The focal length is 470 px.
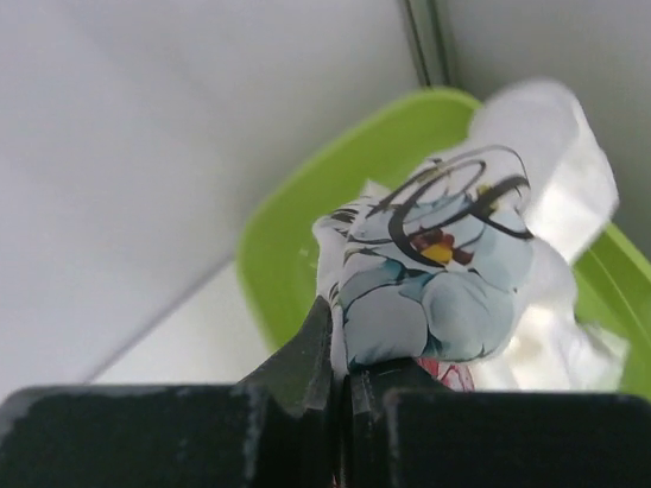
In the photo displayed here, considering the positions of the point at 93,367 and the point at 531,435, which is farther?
the point at 93,367

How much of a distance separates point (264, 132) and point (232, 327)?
0.218 m

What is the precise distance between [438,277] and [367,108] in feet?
1.330

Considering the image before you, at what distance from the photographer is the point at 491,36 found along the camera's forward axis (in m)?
0.363

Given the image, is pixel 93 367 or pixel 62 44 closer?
pixel 62 44

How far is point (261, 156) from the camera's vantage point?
0.447m

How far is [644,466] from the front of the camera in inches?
1.19

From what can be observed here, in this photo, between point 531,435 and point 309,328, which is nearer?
point 531,435

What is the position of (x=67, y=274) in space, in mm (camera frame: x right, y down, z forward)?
(-226, 27, 415)

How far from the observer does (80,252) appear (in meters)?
0.405

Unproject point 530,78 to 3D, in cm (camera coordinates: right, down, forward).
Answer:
(15.9, -12.9, 35.8)

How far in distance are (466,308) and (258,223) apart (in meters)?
0.367

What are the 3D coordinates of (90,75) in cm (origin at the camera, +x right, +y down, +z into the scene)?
(-15.0, -10.8, 30.5)

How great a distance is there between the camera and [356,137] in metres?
0.456

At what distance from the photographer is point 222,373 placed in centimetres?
50.4

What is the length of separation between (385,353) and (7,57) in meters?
0.291

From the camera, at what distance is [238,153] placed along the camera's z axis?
42.7cm

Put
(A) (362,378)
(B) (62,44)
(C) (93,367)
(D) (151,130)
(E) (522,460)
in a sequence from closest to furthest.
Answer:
(E) (522,460)
(A) (362,378)
(B) (62,44)
(D) (151,130)
(C) (93,367)

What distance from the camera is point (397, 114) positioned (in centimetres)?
45.4

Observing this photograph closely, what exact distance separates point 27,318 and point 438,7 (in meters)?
0.453

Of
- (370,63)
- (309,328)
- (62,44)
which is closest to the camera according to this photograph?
(309,328)

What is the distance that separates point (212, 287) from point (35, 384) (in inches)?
8.15

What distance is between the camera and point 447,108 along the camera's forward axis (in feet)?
1.464
